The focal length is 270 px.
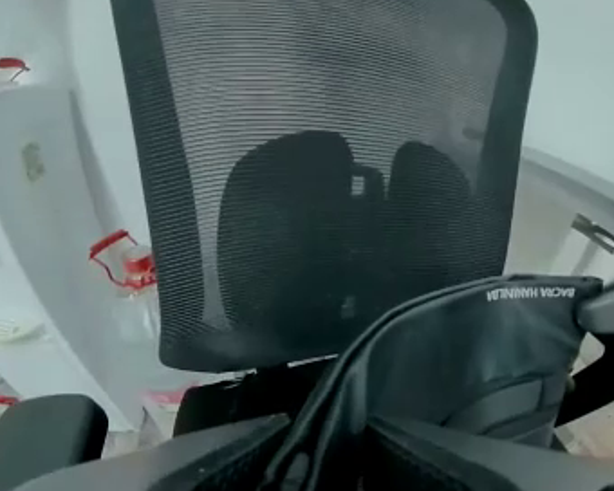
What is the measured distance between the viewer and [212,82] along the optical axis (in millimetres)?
245

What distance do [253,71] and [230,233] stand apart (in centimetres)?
16.5

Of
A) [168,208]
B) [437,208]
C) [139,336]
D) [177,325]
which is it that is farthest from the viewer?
[139,336]

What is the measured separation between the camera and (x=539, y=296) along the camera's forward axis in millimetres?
161

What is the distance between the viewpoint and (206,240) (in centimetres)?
26.7

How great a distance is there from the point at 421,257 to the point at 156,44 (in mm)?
372

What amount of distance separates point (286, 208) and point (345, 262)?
0.289 feet

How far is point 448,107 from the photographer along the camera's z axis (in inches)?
11.91

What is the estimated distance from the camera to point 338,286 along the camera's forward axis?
30.2 centimetres

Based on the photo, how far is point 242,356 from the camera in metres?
0.296

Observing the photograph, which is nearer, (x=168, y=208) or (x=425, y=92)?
(x=168, y=208)

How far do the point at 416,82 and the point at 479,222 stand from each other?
0.200 m

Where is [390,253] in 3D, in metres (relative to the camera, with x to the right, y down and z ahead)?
(0.098, 0.009, 0.310)

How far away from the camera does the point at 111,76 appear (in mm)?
467

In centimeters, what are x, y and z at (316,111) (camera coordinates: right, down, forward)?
(0.9, -13.9, 27.0)

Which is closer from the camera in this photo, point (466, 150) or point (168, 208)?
point (168, 208)

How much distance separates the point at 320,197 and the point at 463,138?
8.31 inches

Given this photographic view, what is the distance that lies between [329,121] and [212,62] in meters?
0.132

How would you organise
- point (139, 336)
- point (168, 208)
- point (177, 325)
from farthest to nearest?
point (139, 336)
point (177, 325)
point (168, 208)

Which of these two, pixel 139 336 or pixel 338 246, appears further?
pixel 139 336

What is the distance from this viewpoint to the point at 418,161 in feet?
0.995

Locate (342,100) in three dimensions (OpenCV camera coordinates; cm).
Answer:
(3.6, -15.5, 27.5)

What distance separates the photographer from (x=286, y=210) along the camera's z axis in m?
0.277
